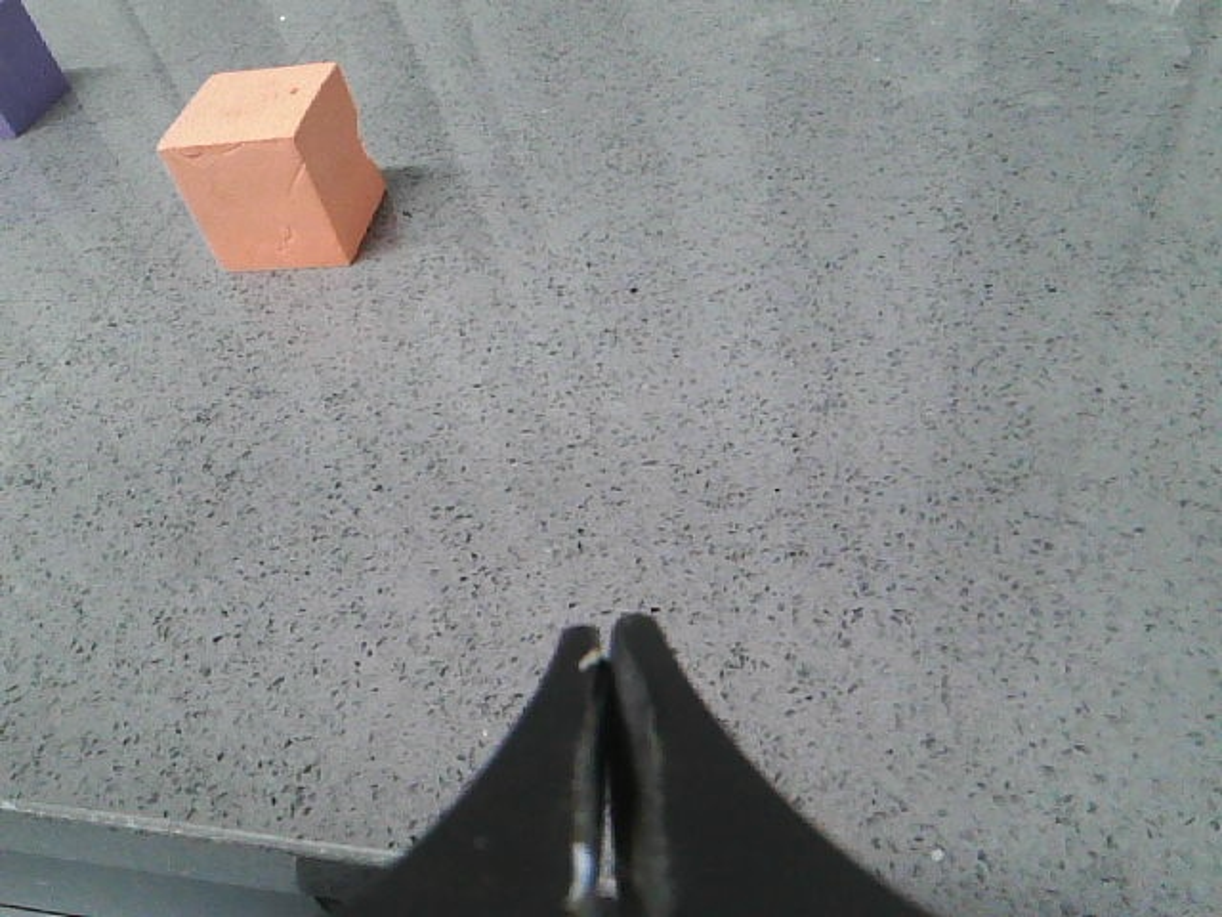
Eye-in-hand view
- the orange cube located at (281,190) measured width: 0.077 meters.
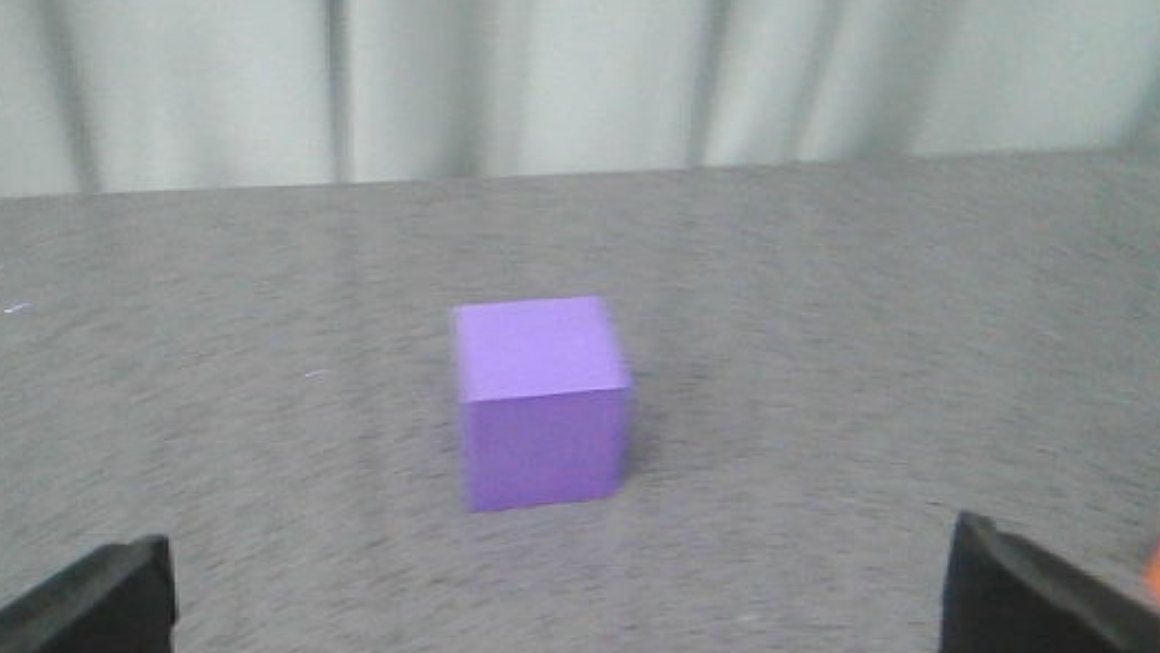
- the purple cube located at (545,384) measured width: 0.063 meters.
